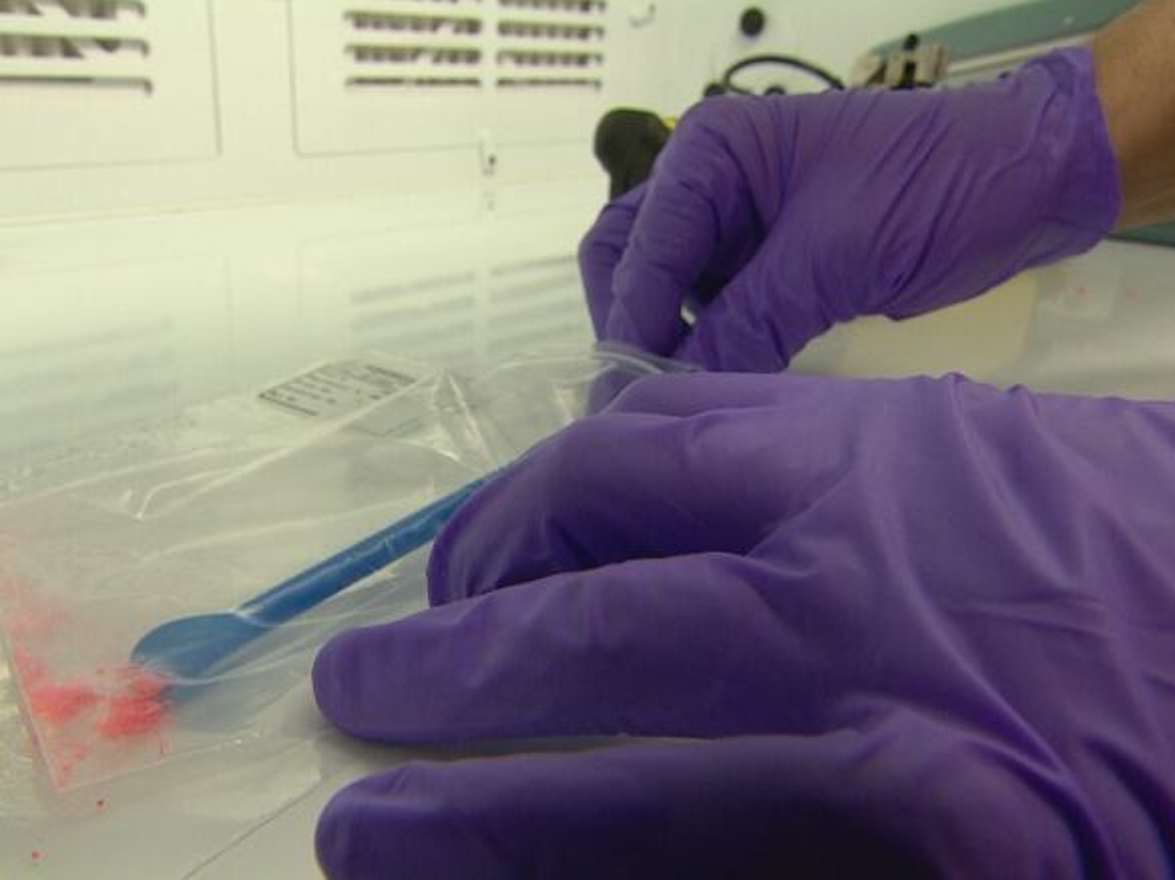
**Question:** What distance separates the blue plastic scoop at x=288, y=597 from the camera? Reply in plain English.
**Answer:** 208 mm from the camera.

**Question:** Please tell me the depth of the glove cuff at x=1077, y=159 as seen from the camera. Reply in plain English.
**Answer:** Estimated at 320 mm.

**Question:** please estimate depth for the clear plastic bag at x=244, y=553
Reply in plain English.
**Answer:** I'd say 229 mm.

